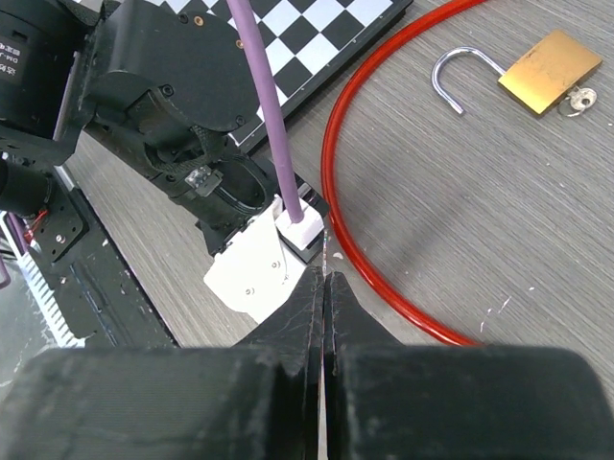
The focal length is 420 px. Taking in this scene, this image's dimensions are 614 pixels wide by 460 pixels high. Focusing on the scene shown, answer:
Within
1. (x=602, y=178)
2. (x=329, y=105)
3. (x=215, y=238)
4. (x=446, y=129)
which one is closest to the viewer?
(x=215, y=238)

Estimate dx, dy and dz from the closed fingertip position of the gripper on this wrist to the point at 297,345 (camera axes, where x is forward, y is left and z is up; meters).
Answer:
(-0.068, 0.008, -0.005)

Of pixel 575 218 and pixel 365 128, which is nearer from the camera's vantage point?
pixel 575 218

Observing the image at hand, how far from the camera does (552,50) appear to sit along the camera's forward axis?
345 millimetres

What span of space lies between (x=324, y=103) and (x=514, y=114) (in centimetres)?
18.9

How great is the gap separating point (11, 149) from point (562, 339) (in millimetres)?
387

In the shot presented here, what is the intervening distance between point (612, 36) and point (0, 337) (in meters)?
0.757

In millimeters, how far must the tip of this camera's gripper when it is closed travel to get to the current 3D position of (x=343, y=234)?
246

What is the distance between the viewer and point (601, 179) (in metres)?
0.323

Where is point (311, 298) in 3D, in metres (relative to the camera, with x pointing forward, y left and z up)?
(0.112, -0.001, -0.018)

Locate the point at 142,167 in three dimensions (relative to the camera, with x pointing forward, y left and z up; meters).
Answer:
(0.259, 0.100, 0.038)

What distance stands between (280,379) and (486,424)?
2.1 centimetres

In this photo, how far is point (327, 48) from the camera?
16.89 inches

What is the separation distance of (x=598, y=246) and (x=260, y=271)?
0.895 feet

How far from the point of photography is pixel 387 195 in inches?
15.48

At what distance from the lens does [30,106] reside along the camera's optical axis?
210mm

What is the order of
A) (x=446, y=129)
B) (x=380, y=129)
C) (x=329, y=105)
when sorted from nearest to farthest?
(x=446, y=129)
(x=380, y=129)
(x=329, y=105)

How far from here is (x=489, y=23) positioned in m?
0.388

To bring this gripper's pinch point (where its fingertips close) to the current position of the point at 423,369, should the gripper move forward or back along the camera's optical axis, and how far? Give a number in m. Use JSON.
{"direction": "back", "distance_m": 0.116}

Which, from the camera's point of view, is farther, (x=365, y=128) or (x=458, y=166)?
(x=365, y=128)

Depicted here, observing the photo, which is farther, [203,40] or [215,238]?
[215,238]

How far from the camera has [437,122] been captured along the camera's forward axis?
388 millimetres

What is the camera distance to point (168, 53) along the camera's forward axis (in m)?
0.183

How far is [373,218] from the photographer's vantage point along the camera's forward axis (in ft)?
1.291

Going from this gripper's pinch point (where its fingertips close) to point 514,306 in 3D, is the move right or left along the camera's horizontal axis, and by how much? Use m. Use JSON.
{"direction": "right", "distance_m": 0.164}

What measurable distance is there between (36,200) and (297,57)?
380 mm

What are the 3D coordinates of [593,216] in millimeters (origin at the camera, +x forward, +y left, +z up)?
(320, -233, 11)
